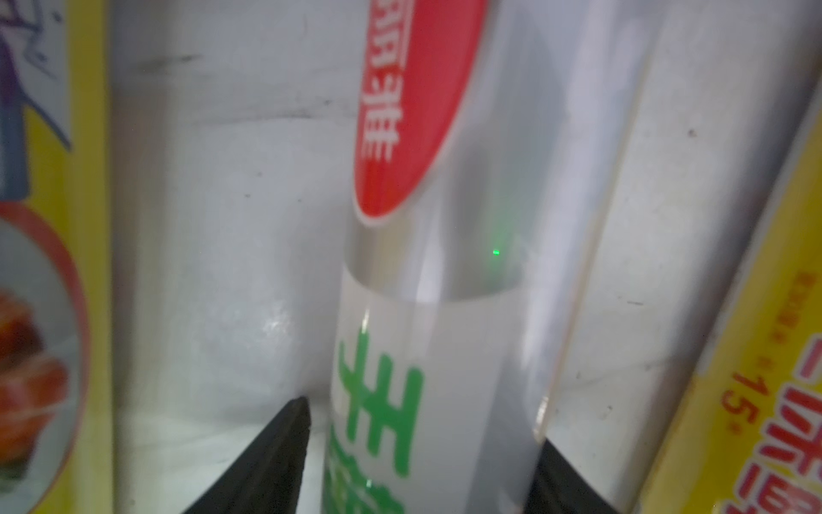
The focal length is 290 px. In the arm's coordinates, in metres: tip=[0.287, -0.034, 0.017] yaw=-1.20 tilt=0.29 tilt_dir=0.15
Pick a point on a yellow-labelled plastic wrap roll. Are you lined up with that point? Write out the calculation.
Yellow-labelled plastic wrap roll: pixel (740, 454)
Where the gripper would land: (404, 408)
Offset right in the picture ≈ 0.096 m
Offset up in the picture ≈ -0.002 m
Picture right, in the arm's axes = (cos(yaw), sin(yaw)) = (cos(-1.20), sin(-1.20)) = (0.362, -0.932)
Picture up, in the arm's axes = (-sin(yaw), cos(yaw)) = (0.932, 0.362)
Move = offset right × picture right + offset up × picture up = 0.096 × (0.362, -0.932) + (-0.002) × (0.932, 0.362) = (0.033, -0.090) m
Target = tip + move = (0.287, -0.034) + (0.033, -0.090) = (0.320, -0.124) m
Distance to move = √(0.033² + (-0.090)²) = 0.096 m
Lined up (within 0.02 m)? 0.096 ≥ 0.02, so no
